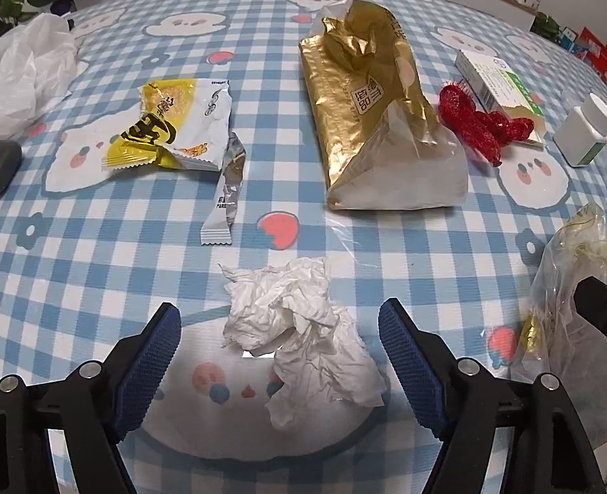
The distance between the camera and the counter near (x=383, y=240) comes out to 17 cm.
The vector from the counter near (x=383, y=240) to the surface at (x=203, y=123) has a length of 13 cm.
The z-distance from the camera to the surface at (x=105, y=307) is 14 cm.
Measured in 3D, the distance from the surface at (x=182, y=463) to the crumpled tissue near (x=299, y=342) is 8 cm.
